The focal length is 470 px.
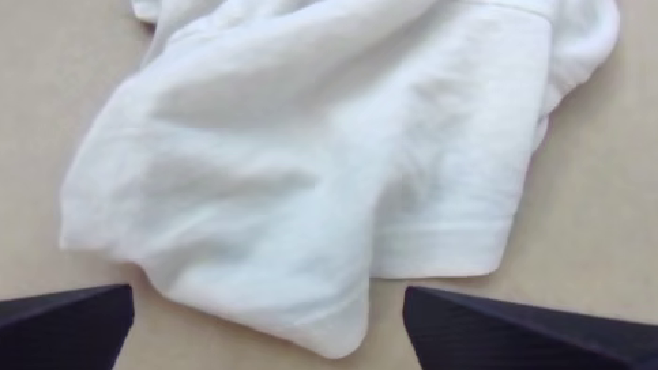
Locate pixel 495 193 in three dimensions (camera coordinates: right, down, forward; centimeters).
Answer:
(6.2, 0.3, 16.6)

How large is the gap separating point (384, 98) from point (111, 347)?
0.117 meters

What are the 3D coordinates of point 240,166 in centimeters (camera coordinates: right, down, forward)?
(-2.8, -0.6, 14.6)

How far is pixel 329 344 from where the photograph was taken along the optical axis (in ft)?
0.486

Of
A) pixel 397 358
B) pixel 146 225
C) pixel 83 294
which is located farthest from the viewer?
pixel 397 358

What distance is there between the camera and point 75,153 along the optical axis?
16.8 cm

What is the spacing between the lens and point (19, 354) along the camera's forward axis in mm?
57

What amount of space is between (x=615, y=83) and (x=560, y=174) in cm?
8.3

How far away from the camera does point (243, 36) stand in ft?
0.471

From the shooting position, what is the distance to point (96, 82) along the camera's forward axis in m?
0.179

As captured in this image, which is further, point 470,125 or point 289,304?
point 470,125

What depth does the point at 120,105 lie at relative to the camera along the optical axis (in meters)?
0.138

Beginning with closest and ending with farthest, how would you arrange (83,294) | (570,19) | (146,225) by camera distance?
(83,294) → (146,225) → (570,19)

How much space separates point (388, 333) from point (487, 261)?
0.046m

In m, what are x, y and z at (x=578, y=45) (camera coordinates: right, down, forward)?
(0.119, -0.064, 0.191)

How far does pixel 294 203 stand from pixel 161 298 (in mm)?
60

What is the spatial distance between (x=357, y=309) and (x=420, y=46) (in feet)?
0.315

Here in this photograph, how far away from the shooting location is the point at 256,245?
0.484ft

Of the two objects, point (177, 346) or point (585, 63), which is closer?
point (177, 346)

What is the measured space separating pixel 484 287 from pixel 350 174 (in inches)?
2.89

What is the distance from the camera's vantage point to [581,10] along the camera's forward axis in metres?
0.193

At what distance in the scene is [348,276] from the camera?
0.479 feet

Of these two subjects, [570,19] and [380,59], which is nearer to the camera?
[380,59]
